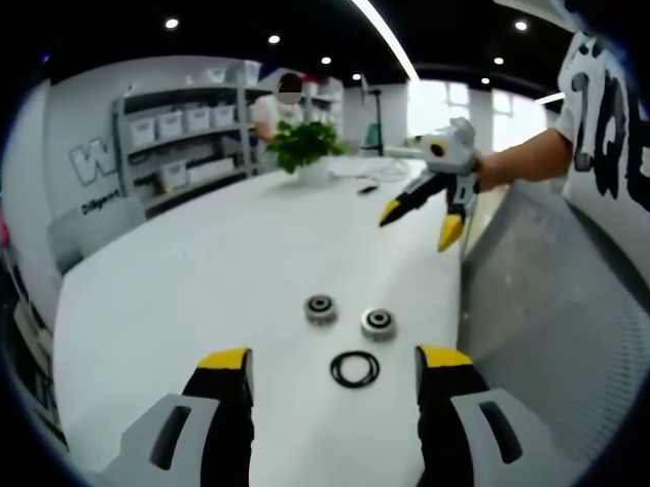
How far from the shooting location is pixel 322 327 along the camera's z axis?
0.26 m

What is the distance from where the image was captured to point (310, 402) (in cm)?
16.9

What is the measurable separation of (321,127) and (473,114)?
4681mm

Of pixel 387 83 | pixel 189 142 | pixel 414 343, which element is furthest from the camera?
pixel 387 83

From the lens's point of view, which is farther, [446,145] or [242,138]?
[242,138]

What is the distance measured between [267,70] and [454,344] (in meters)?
4.28

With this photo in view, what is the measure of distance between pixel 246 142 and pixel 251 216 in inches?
82.19

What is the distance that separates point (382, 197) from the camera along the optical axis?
0.72 m

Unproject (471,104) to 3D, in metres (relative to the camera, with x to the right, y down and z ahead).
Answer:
(3.167, -3.080, 3.243)

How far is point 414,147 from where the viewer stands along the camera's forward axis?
11.708ft

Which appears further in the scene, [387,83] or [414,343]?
[387,83]

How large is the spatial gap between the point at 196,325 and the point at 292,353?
154 millimetres

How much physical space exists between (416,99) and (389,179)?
445.9 cm

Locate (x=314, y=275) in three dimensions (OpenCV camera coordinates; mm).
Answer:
(-18, 53, 355)

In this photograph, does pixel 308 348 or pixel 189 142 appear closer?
pixel 308 348

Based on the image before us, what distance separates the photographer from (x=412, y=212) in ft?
1.92

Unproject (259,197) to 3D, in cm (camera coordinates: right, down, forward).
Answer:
(-26.7, -18.7, 85.4)

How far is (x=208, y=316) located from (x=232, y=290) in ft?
0.22

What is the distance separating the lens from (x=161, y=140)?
1.43m

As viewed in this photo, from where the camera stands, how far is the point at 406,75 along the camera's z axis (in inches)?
145.51

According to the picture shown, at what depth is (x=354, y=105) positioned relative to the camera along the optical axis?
4232mm

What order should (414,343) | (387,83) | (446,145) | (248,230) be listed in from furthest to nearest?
(387,83)
(248,230)
(446,145)
(414,343)

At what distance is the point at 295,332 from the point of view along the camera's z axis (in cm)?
25.2
